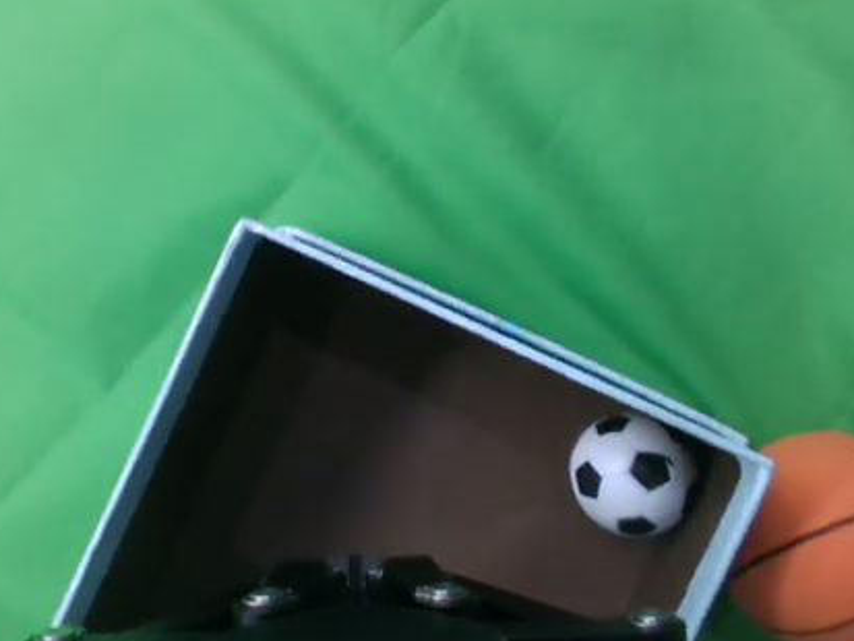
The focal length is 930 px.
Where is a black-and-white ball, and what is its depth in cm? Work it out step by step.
Location: (629, 466)
Edge pixels: (585, 431), (677, 523)
Span in the image = √((677 − 585)² + (523 − 431)²) = 130 px
Actual span ≈ 3.5 cm
Depth = focal length × actual span / span in the image = 930 × 3.5 / 130 = 25.0 cm
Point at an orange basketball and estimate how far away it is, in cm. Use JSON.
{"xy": [842, 584], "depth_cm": 23.2}
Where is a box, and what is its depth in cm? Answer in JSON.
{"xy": [369, 418], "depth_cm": 30.8}
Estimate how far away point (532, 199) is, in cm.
30.4
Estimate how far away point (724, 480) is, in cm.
25.0
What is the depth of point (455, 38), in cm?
31.1
